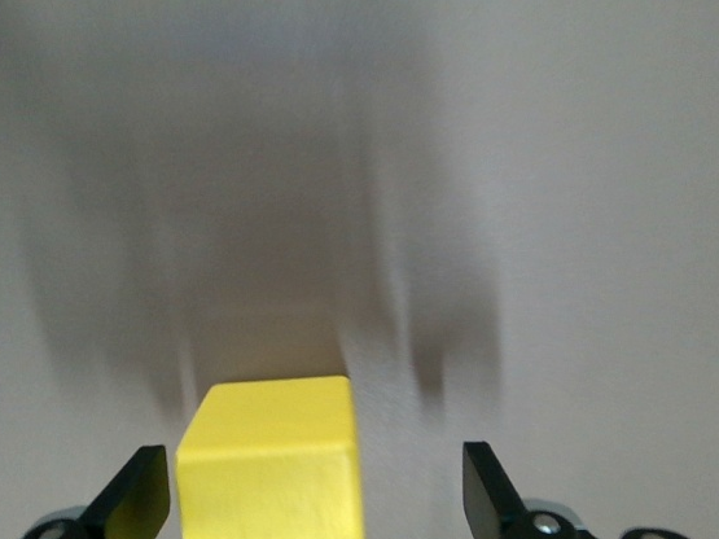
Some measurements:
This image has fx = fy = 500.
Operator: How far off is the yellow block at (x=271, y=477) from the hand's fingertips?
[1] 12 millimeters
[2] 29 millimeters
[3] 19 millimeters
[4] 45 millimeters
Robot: [4] 45 millimeters
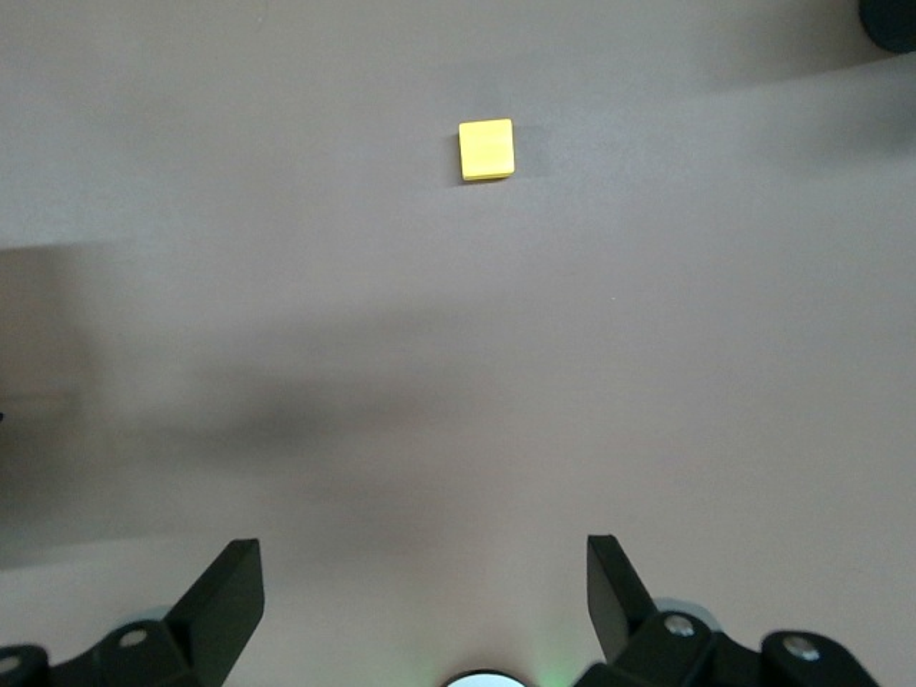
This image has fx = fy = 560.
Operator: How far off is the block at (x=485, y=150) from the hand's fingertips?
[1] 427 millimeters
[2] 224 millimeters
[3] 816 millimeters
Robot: [1] 427 millimeters
